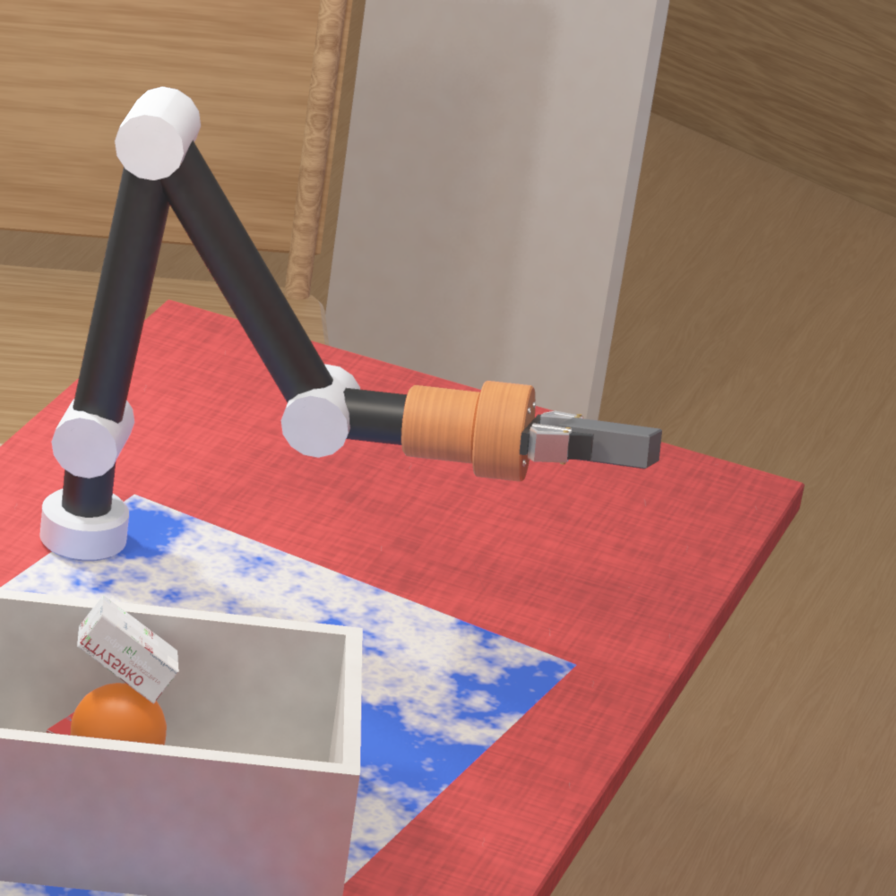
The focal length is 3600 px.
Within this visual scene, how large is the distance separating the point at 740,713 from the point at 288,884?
1688 mm

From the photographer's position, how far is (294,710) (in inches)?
106.87

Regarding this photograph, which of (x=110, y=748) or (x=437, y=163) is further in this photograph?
(x=437, y=163)

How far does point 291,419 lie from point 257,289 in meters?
0.110

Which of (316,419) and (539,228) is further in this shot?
(539,228)

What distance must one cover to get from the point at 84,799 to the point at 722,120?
3330mm

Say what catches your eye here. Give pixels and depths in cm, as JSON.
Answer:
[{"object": "block", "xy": [620, 442], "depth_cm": 284.5}]

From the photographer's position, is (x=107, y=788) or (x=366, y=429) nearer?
(x=107, y=788)

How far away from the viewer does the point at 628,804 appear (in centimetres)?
398.7

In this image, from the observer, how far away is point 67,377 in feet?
12.172

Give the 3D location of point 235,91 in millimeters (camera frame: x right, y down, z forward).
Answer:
(-226, -379, 3834)

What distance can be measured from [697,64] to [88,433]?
9.597 ft

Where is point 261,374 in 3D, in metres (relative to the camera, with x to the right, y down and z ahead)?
(-0.171, -0.068, 3.306)

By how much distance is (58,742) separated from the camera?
2505mm

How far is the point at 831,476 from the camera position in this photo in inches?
186.84

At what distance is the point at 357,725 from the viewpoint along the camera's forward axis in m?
2.575

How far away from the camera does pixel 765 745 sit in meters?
4.134

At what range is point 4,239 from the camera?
198.78 inches
